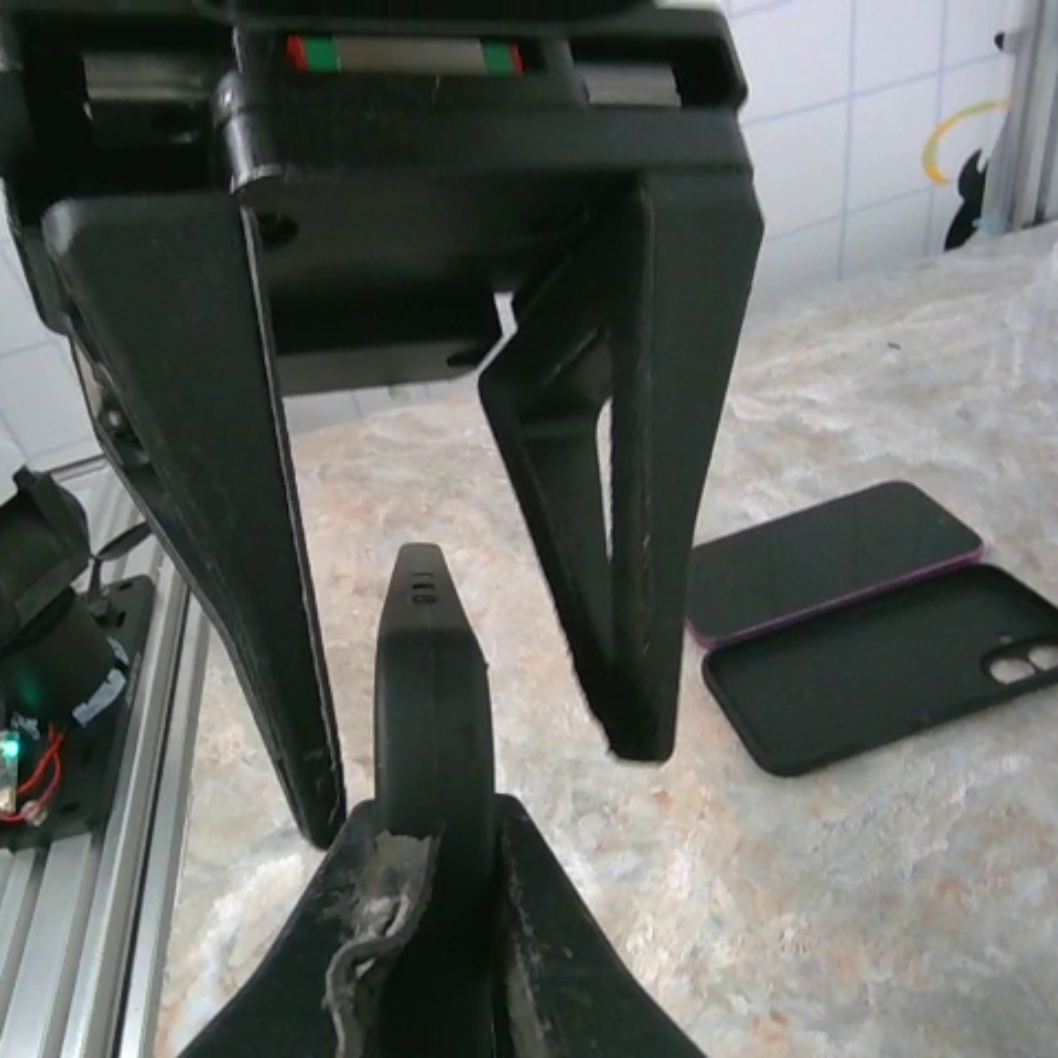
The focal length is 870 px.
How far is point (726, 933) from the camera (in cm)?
31.0
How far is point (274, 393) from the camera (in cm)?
9.8
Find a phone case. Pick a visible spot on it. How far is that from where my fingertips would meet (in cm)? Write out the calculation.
Where the fingertips would meet: at (439, 845), depth ≈ 9.5 cm
Phone case: at (816, 693), depth ≈ 37.7 cm
Ahead = object depth - fingertip depth = 37.7 - 9.5 = 28.2 cm
Right of the fingertips ≈ 17.2 cm
Down from the fingertips ≈ 3.7 cm
Total distance = √(ahead² + right² + down²) = √(28.2² + 17.2² + 3.7²) = 33.2 cm
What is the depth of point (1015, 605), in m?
0.385
